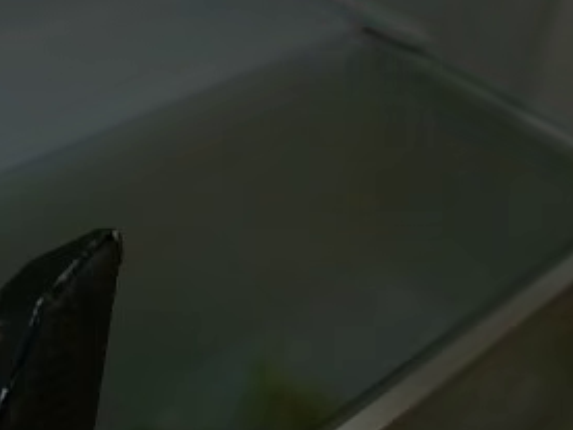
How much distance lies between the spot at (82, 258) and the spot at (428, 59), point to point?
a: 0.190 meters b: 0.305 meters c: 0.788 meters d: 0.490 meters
d

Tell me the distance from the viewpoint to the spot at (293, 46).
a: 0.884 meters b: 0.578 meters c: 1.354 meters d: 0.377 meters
b

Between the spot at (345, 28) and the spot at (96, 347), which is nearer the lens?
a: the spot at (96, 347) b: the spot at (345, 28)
a

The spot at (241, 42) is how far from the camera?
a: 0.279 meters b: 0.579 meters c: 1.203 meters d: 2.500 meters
b

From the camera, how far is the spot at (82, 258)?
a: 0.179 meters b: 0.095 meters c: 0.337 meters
b

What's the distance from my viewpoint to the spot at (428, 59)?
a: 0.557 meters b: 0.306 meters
a

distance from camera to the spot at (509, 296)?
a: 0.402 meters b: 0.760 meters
a

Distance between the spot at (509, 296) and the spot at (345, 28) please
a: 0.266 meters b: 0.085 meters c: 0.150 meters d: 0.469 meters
a

